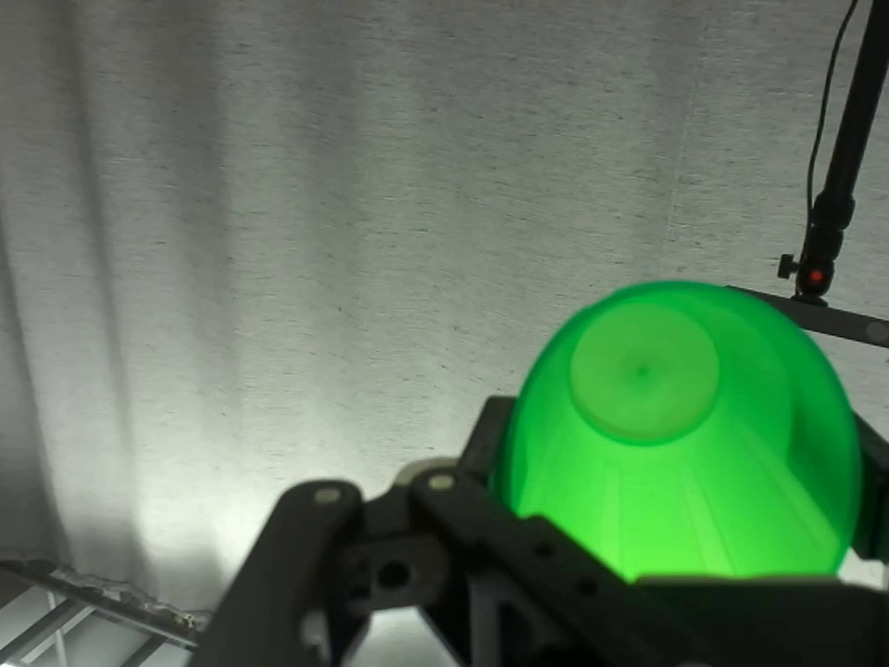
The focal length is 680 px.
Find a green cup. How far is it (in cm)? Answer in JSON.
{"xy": [679, 452], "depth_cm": 16.0}
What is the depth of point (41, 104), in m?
1.127
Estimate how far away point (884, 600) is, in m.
0.084
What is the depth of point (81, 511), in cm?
136.7
